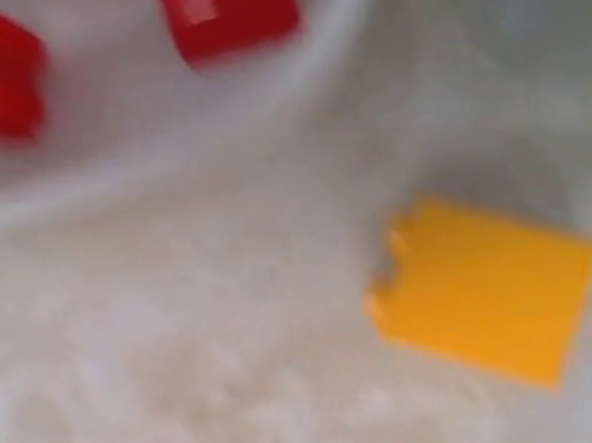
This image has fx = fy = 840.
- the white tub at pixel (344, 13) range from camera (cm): 15.7
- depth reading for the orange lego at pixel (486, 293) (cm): 18.1
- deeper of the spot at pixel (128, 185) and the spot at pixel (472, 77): spot at pixel (472, 77)
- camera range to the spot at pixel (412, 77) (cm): 22.0
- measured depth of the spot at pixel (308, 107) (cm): 22.4
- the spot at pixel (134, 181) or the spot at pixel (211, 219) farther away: spot at pixel (211, 219)
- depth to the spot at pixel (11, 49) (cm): 21.3
